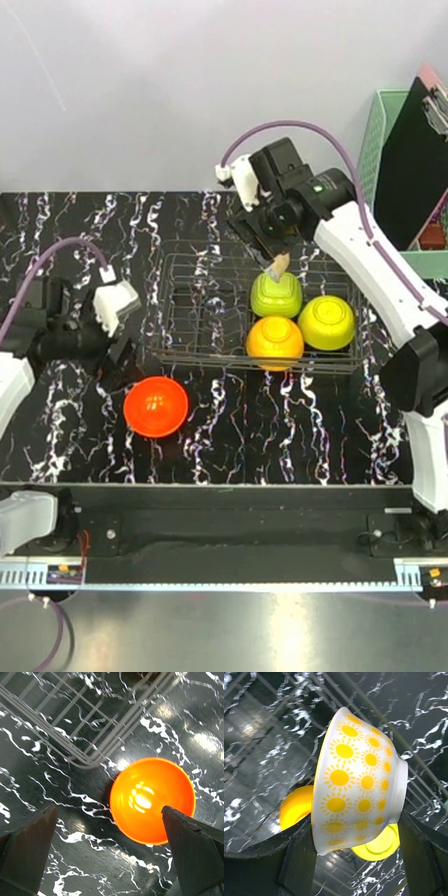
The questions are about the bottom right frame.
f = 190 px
| the cream-white bowl at (355, 782) length | 9 centimeters |
